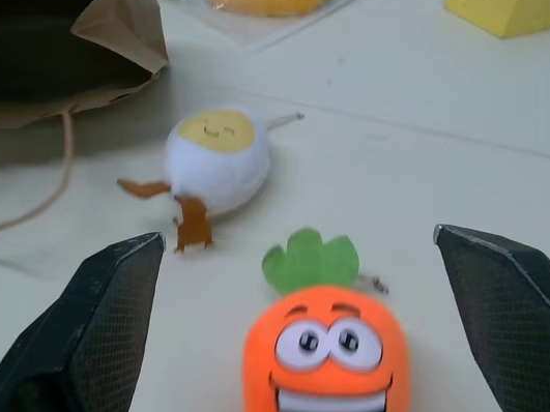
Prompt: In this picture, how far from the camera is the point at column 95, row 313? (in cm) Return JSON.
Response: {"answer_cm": 6.4}

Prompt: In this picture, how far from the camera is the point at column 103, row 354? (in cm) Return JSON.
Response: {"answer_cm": 6.6}

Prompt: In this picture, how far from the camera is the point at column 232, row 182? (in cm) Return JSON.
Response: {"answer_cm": 23.2}

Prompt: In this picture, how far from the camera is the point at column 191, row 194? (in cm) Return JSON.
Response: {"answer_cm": 22.1}

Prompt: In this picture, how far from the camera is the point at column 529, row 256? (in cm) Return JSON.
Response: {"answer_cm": 7.5}

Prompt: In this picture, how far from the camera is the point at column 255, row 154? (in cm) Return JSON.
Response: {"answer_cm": 24.3}

